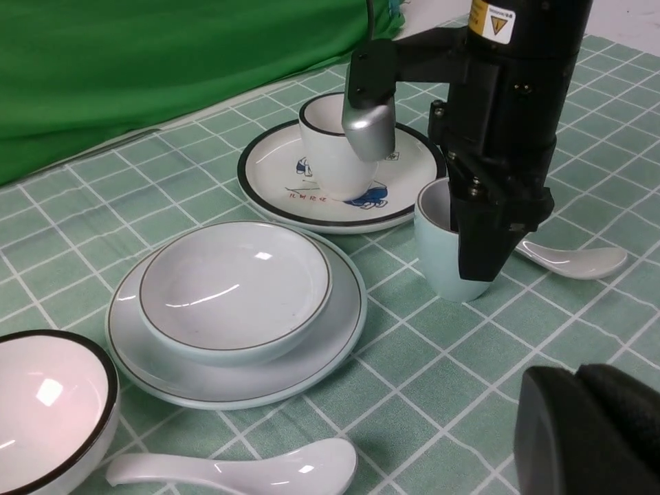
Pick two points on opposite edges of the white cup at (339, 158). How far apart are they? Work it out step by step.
True size ≈ 9.4 cm
Endpoints: (309, 99), (360, 197)
Size in the image = √((360 − 309)² + (197 − 99)²) = 110 px
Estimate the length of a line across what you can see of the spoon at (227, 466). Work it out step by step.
True size ≈ 14.1 cm
Endpoints: (108, 466), (356, 466)
Size in the image = 356 − 108 = 248 px
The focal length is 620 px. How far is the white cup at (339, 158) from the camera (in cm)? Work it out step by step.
Depth = focal length × true size ÷ size in the image = 620 × 9.4 ÷ 110 = 53.0 cm
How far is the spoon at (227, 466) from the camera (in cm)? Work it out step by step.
Depth = focal length × true size ÷ size in the image = 620 × 14.1 ÷ 248 = 35.2 cm
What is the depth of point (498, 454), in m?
0.369
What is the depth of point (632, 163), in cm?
60.2
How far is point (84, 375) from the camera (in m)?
0.362
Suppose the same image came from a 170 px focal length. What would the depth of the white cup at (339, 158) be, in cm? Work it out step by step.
Depth = focal length × true size ÷ size in the image = 170 × 9.4 ÷ 110 = 14.5 cm
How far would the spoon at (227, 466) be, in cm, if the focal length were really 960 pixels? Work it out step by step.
Depth = focal length × true size ÷ size in the image = 960 × 14.1 ÷ 248 = 54.6 cm
